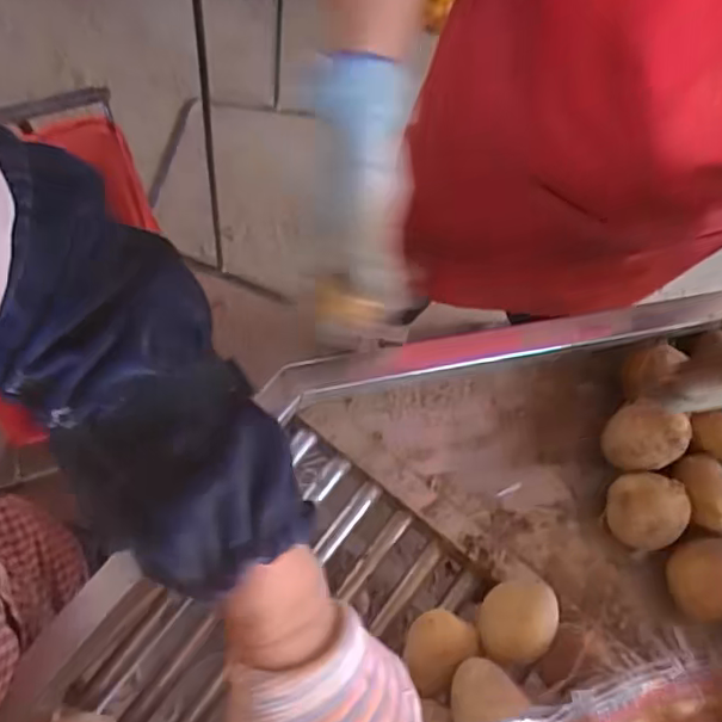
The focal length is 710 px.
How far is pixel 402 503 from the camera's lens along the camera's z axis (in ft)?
1.855

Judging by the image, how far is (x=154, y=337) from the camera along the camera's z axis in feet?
0.972

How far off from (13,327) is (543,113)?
1.642 feet

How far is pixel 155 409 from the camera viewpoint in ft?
0.963

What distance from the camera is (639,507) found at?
0.554 metres

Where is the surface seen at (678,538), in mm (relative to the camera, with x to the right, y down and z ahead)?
(248, 142, 577)

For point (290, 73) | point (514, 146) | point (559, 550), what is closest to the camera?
point (559, 550)

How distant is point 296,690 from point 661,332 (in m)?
0.451

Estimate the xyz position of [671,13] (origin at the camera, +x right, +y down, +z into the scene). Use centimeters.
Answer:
(16.2, -18.3, 40.0)

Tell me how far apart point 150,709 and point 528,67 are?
22.69 inches

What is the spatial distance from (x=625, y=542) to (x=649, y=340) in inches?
6.63

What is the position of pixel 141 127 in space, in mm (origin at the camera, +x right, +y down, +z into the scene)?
(-515, -540, 1624)

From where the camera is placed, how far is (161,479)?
0.297 m

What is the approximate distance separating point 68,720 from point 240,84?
4.224 ft

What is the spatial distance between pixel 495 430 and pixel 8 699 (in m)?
0.417

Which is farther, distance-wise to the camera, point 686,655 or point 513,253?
point 513,253

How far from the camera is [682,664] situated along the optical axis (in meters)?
0.514

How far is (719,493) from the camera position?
22.33 inches

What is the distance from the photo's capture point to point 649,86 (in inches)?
18.02

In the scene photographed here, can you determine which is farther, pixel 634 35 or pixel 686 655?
pixel 686 655

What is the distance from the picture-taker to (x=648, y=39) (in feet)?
1.401

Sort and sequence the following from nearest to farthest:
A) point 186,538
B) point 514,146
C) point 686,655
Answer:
1. point 186,538
2. point 686,655
3. point 514,146
